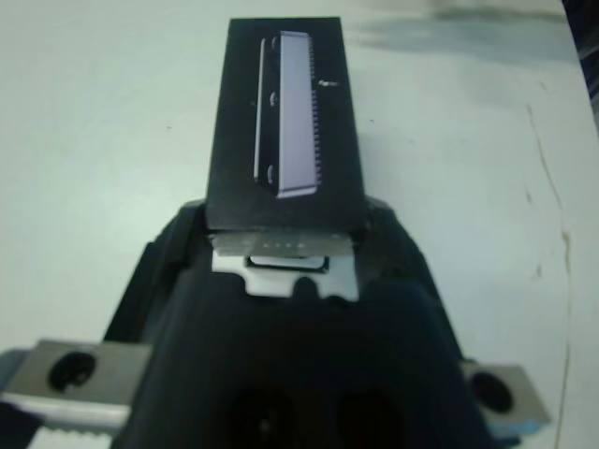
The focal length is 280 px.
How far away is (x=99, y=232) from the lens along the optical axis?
18.4 centimetres

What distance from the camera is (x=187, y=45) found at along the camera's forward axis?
227 millimetres

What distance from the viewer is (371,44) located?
0.737 ft

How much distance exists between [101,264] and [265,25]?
0.551 feet

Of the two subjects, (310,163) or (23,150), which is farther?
(23,150)

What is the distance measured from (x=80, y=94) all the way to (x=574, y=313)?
38.0cm

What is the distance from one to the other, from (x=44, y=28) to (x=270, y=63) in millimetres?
260

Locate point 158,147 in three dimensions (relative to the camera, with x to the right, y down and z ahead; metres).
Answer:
(-0.091, -0.057, 0.201)

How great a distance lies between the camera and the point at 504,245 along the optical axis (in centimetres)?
17.9

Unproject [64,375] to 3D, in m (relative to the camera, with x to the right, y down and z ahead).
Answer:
(-0.039, 0.027, 0.048)

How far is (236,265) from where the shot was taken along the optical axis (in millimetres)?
174

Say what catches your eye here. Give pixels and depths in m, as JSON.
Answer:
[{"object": "lid", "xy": [285, 121], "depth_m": 0.107}]

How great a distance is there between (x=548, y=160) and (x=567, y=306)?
0.102 meters

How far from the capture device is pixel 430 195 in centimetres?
18.9

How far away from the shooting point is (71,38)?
23.1cm

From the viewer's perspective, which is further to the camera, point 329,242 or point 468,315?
point 468,315

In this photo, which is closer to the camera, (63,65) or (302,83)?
(302,83)

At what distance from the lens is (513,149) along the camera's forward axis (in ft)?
0.648
